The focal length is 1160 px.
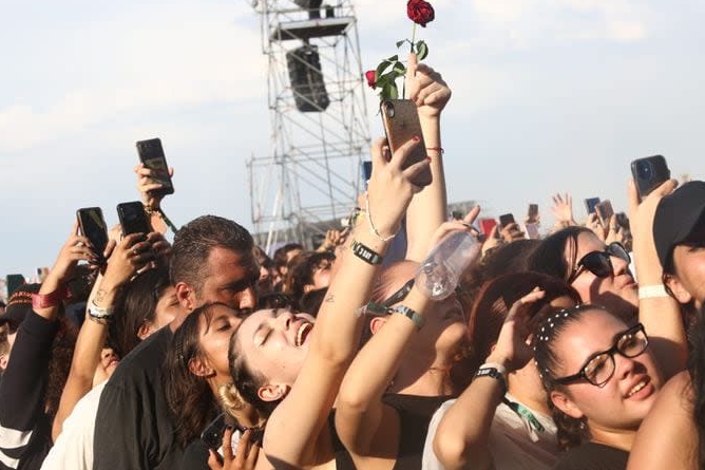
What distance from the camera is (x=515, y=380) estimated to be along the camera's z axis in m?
3.69

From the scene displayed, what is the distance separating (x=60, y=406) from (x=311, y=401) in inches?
97.9

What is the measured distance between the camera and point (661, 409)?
264 centimetres

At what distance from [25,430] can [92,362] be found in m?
0.72

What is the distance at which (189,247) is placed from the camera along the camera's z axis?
516 cm

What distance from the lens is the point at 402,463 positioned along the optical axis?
3581 millimetres

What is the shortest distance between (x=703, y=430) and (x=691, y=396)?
3.6 inches

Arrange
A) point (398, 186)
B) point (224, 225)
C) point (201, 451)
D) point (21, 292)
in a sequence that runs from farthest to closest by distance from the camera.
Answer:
point (21, 292), point (224, 225), point (201, 451), point (398, 186)

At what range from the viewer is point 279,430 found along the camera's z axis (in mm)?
3467

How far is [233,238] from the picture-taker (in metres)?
5.21

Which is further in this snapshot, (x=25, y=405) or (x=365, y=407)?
(x=25, y=405)

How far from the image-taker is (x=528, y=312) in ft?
11.8

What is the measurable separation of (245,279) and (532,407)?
1820 millimetres

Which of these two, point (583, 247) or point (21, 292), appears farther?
point (21, 292)

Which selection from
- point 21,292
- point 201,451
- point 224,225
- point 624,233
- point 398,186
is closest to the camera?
point 398,186

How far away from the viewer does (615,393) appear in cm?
314

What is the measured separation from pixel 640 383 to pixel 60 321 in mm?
3328

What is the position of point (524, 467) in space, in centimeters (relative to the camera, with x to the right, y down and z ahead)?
(50, 68, 337)

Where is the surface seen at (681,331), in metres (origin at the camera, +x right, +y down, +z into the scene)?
(1.04, 0.31, 3.66)

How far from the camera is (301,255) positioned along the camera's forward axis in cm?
890

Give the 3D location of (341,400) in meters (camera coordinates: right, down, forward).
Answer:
(-0.03, 0.47, 3.30)

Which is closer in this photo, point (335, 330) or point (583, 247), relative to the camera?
point (335, 330)

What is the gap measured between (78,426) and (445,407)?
2.04m
